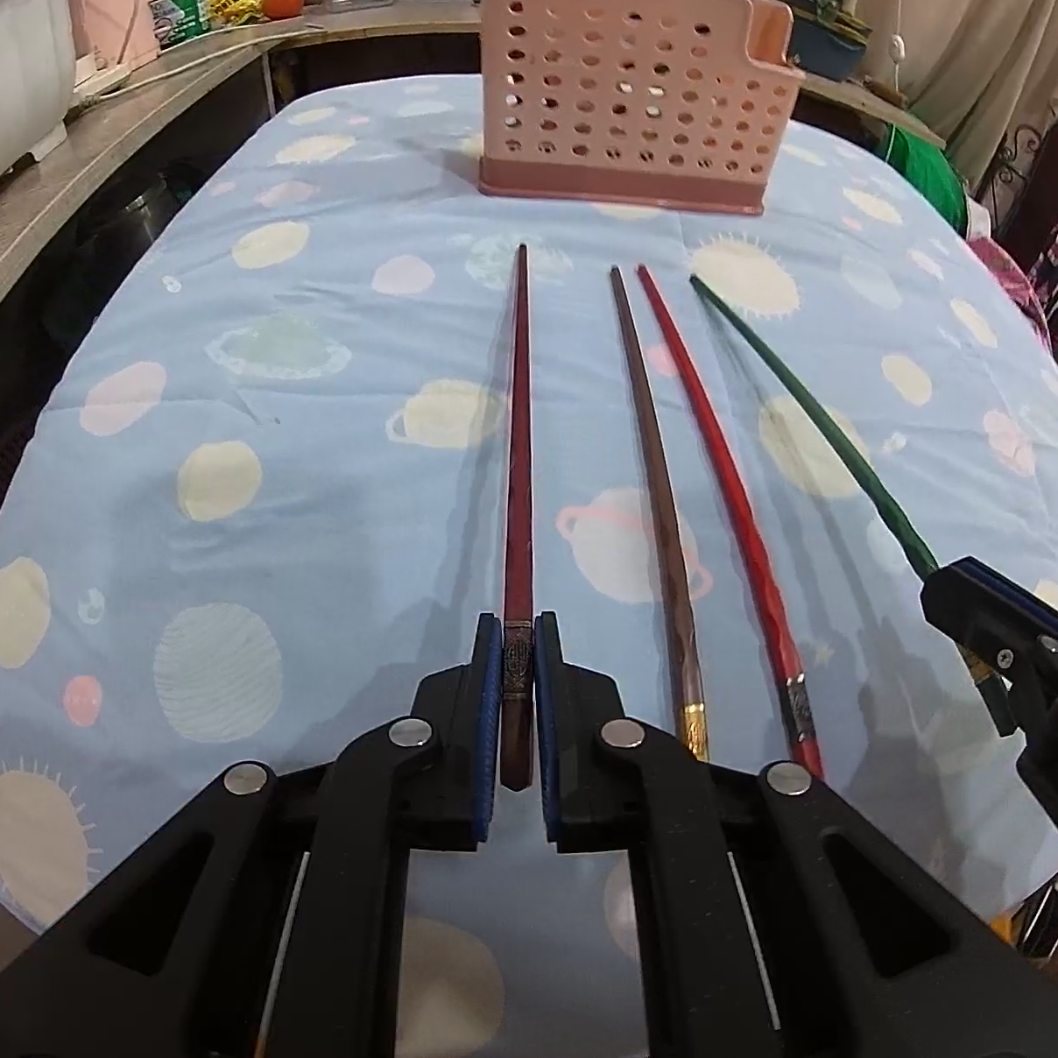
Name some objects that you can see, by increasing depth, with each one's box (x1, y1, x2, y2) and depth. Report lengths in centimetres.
- brown chopstick: [610, 266, 708, 760], 14.1 cm
- bright red chopstick: [638, 264, 823, 778], 14.7 cm

